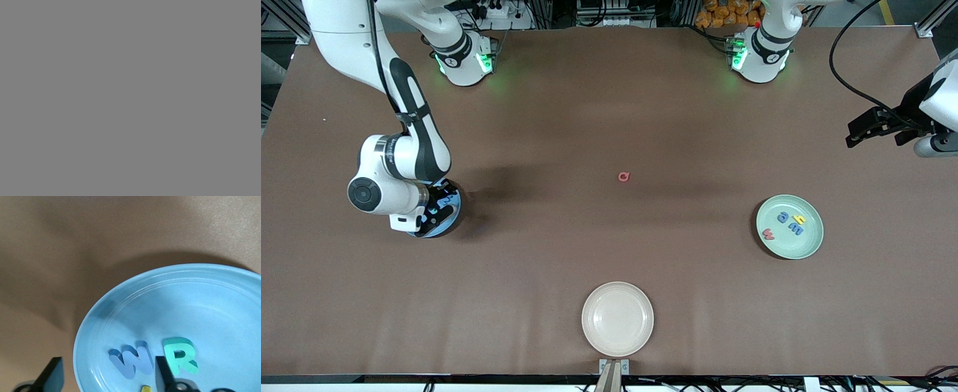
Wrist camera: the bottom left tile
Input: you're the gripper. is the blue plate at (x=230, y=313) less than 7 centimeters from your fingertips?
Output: no
